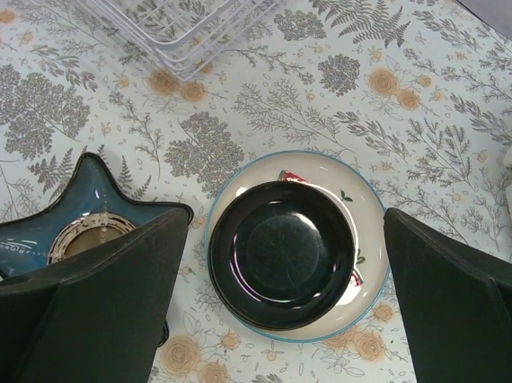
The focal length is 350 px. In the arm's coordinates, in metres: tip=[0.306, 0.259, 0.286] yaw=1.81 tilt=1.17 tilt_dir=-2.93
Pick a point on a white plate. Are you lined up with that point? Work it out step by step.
White plate: at (324, 172)
Where the gripper would land if lowered straight down: (275, 255)
Error right in the picture ~ 0.056 m
Error up in the picture ~ 0.094 m
Picture right, in the arm's axes = (cos(yaw), sin(yaw)) = (cos(1.81), sin(1.81)) = (-0.237, 0.972)
Picture up, in the arm's axes = (-sin(yaw), cos(yaw)) = (-0.972, -0.237)
Move = error right * picture right + error up * picture up = 0.056 * (-0.237, 0.972) + 0.094 * (-0.972, -0.237) = (-0.105, 0.032) m
New position = tip + move = (0.306, 0.259) + (-0.105, 0.032) = (0.201, 0.291) m
Length of the move = sqrt((-0.105)**2 + 0.032**2) = 0.110 m
Lined up (within 0.02 m)? 0.110 >= 0.02, so no
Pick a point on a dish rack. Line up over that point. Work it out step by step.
Dish rack: at (178, 17)
Where the gripper would land if lowered straight down: (275, 255)
Error right in the picture ~ -0.136 m
Error up in the picture ~ 0.316 m
Picture right, in the arm's axes = (cos(yaw), sin(yaw)) = (cos(1.81), sin(1.81)) = (-0.237, 0.972)
Picture up, in the arm's axes = (-sin(yaw), cos(yaw)) = (-0.972, -0.237)
Move = error right * picture right + error up * picture up = -0.136 * (-0.237, 0.972) + 0.316 * (-0.972, -0.237) = (-0.275, -0.207) m
New position = tip + move = (0.306, 0.259) + (-0.275, -0.207) = (0.031, 0.052) m
Length of the move = sqrt((-0.275)**2 + (-0.207)**2) = 0.344 m
Lined up before the move (within 0.02 m)? 0.344 >= 0.02, so no
